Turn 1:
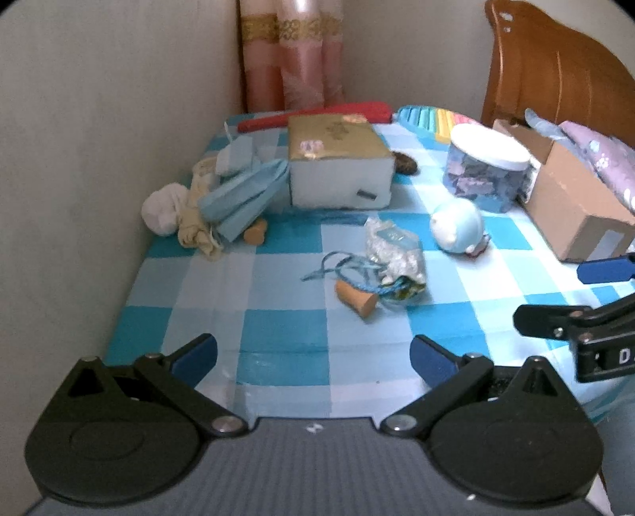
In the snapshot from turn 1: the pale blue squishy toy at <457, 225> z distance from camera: 21.3 cm
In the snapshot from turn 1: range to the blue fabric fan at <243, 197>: 23.7 cm
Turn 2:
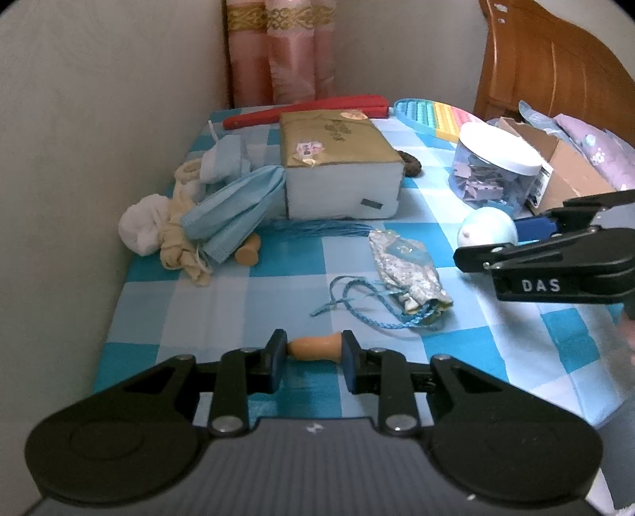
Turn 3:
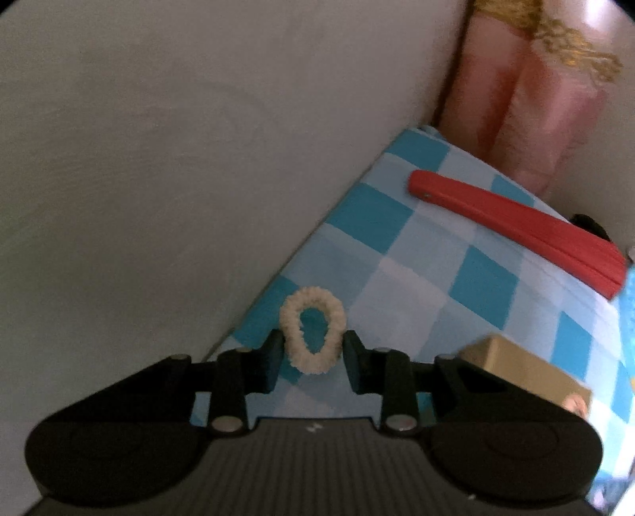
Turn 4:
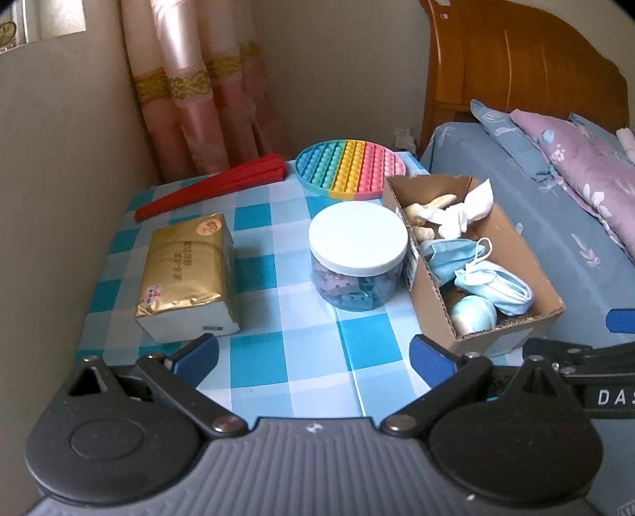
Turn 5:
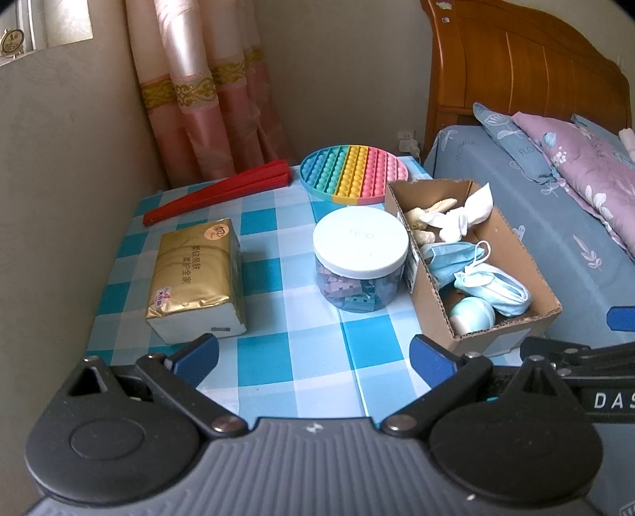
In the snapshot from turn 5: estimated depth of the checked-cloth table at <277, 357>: 28.7 cm
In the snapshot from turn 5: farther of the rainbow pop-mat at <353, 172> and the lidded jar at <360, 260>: the rainbow pop-mat
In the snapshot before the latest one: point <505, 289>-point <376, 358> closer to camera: point <505, 289>
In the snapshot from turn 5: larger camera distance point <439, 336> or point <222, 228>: point <222, 228>
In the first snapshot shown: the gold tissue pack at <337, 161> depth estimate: 24.5 cm
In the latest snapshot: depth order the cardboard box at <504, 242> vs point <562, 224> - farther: point <562, 224>
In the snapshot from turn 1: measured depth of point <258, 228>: 24.5 cm
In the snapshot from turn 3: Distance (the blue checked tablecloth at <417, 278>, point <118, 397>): 19.4 cm
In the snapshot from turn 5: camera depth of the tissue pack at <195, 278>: 28.3 cm
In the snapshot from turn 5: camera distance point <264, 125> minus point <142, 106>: 39.3 cm
